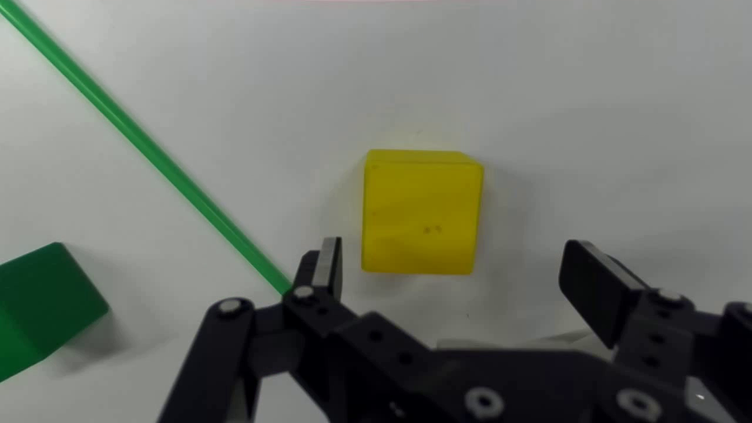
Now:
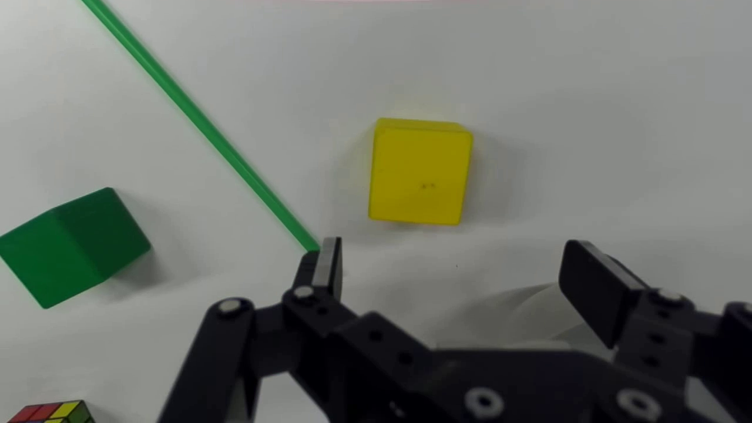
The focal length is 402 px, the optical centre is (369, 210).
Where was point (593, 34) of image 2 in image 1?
[610, 48]
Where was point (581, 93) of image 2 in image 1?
[600, 114]
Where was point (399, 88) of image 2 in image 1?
[391, 116]
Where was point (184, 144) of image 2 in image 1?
[144, 189]
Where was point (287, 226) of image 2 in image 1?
[267, 279]
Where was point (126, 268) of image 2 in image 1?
[81, 335]
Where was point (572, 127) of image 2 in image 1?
[591, 153]
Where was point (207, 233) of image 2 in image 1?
[175, 290]
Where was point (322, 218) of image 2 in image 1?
hidden
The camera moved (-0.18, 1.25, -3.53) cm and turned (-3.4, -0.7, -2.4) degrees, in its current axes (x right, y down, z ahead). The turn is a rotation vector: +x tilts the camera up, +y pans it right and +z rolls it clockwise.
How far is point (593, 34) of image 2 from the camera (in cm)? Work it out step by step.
In image 1: (610, 48)
Lens distortion: small
Without the rotation = (610, 48) rotated by (3.4, 0.7, 2.4) degrees = (630, 29)
Parallax in x = 630 − 593 = 37 px
Pixels from centre = 630 − 369 = 261 px
Depth = (focal length × move right − pixels from centre × move ahead) ÷ parallax = (402 × (-0.18) − 261 × (-3.53)) ÷ 37 = (-72.36 − (-921.33)) ÷ 37 = 848.97 ÷ 37 = 22.9 cm
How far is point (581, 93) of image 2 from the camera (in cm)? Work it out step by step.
In image 1: (600, 114)
Lens distortion: small
Without the rotation = (600, 114) rotated by (3.4, 0.7, 2.4) degrees = (615, 98)
Parallax in x = 615 − 581 = 34 px
Pixels from centre = 615 − 369 = 246 px
Depth = (focal length × move right − pixels from centre × move ahead) ÷ parallax = (402 × (-0.18) − 246 × (-3.53)) ÷ 34 = (-72.36 − (-868.38)) ÷ 34 = 796.02 ÷ 34 = 23.4 cm
